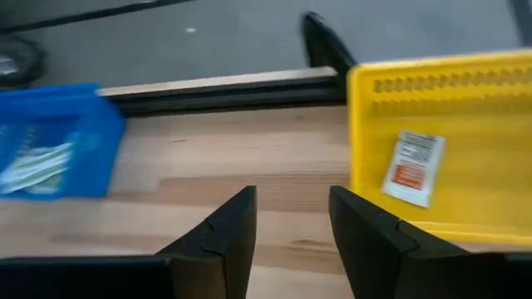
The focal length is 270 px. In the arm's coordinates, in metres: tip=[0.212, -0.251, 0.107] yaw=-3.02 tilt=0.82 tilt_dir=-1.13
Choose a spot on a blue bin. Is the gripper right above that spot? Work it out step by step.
Blue bin: pixel (50, 136)
Where the gripper would land: (331, 229)
Offset right in the picture ≈ -0.325 m
Offset up in the picture ≈ 0.119 m
Picture right, in the arm's axes = (cos(yaw), sin(yaw)) = (cos(-3.02), sin(-3.02)) = (-0.993, -0.121)
Picture up, in the arm's axes = (-sin(yaw), cos(yaw)) = (0.121, -0.993)
Move = offset right * picture right + offset up * picture up = -0.325 * (-0.993, -0.121) + 0.119 * (0.121, -0.993) = (0.337, -0.079) m
Target = tip + move = (0.212, -0.251) + (0.337, -0.079) = (0.549, -0.330) m
Distance to move = sqrt(0.337^2 + (-0.079)^2) = 0.346 m
Lined up (within 0.02 m)? 0.346 >= 0.02, so no
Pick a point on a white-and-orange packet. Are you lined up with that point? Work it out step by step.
White-and-orange packet: pixel (412, 169)
Where the gripper would land: (331, 229)
Offset right in the picture ≈ 0.065 m
Offset up in the picture ≈ 0.042 m
Picture right, in the arm's axes = (cos(yaw), sin(yaw)) = (cos(-3.02), sin(-3.02)) = (-0.993, -0.121)
Picture up, in the arm's axes = (-sin(yaw), cos(yaw)) = (0.121, -0.993)
Move = offset right * picture right + offset up * picture up = 0.065 * (-0.993, -0.121) + 0.042 * (0.121, -0.993) = (-0.059, -0.050) m
Target = tip + move = (0.212, -0.251) + (-0.059, -0.050) = (0.153, -0.301) m
Distance to move = sqrt((-0.059)^2 + (-0.050)^2) = 0.077 m
Lined up (within 0.02 m)? 0.077 >= 0.02, so no
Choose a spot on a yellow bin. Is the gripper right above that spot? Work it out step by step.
Yellow bin: pixel (486, 166)
Where the gripper would land: (331, 229)
Offset right in the picture ≈ 0.113 m
Offset up in the picture ≈ 0.040 m
Picture right, in the arm's axes = (cos(yaw), sin(yaw)) = (cos(-3.02), sin(-3.02)) = (-0.993, -0.121)
Picture up, in the arm's axes = (-sin(yaw), cos(yaw)) = (0.121, -0.993)
Move = offset right * picture right + offset up * picture up = 0.113 * (-0.993, -0.121) + 0.040 * (0.121, -0.993) = (-0.107, -0.053) m
Target = tip + move = (0.212, -0.251) + (-0.107, -0.053) = (0.105, -0.304) m
Distance to move = sqrt((-0.107)^2 + (-0.053)^2) = 0.119 m
Lined up (within 0.02 m)? 0.119 >= 0.02, so no
